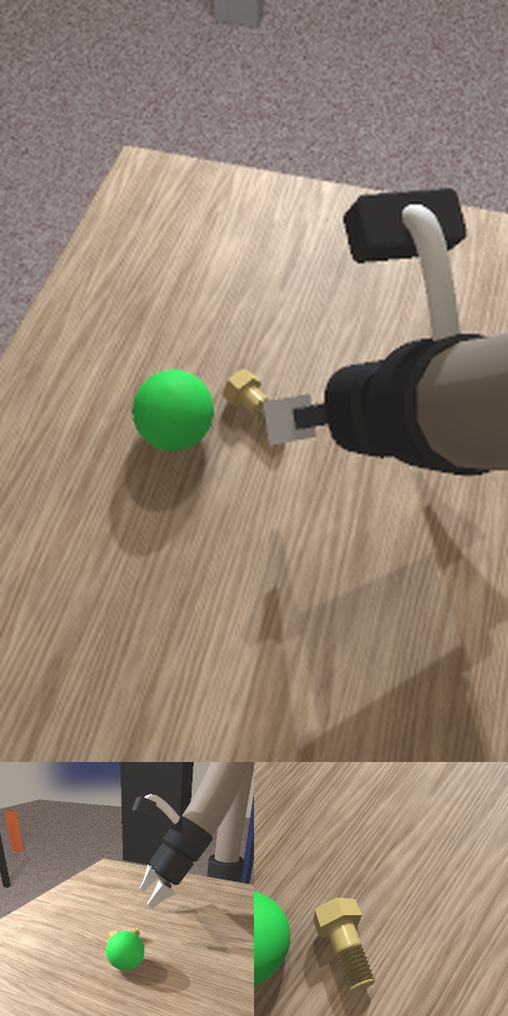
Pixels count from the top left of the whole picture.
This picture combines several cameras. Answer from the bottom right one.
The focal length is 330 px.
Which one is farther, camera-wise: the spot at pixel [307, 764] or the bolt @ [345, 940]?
the spot at pixel [307, 764]
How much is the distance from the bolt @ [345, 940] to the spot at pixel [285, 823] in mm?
approximately 116mm
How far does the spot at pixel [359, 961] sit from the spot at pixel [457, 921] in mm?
approximately 61mm
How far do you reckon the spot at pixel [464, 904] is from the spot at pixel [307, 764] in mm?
approximately 174mm
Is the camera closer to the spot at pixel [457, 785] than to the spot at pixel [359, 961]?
no
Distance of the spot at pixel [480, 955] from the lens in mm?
approximately 185mm
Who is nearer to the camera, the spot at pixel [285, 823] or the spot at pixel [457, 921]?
the spot at pixel [457, 921]
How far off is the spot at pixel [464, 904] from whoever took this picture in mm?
approximately 198mm
